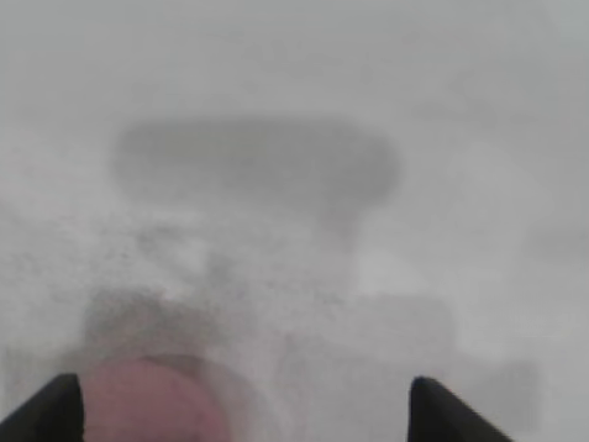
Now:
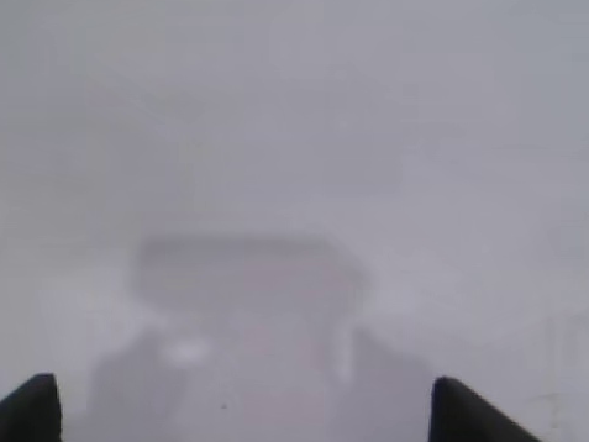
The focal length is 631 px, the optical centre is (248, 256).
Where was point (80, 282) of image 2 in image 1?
[523, 155]
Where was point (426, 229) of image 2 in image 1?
out of view
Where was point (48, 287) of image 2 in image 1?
[485, 149]
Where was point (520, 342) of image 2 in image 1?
out of view
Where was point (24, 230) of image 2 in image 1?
[480, 71]
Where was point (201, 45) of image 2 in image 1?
out of view
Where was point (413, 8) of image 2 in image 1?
out of view
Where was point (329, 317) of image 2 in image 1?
out of view
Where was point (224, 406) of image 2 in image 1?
out of view
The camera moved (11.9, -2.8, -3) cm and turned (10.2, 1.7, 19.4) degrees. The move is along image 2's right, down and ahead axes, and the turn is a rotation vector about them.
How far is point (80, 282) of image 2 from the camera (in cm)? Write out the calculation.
Same point in image 1: (523, 155)
Lens distortion: small
Without the rotation = (523, 155) rotated by (-10.2, -1.7, -19.4) degrees = (466, 187)
Parallax in x = 466 − 80 = 386 px
Pixels from centre = 466 − 248 = 218 px
Depth = (focal length × move right − pixels from centre × move ahead) ÷ parallax = (631 × 11.9 − 218 × (-3)) ÷ 386 = (7508.9 − (-654)) ÷ 386 = 8162.9 ÷ 386 = 21.1 cm
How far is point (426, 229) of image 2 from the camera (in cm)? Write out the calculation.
Same point in image 1: out of view, so can't triangulate
Depth ≈ 22.0 cm
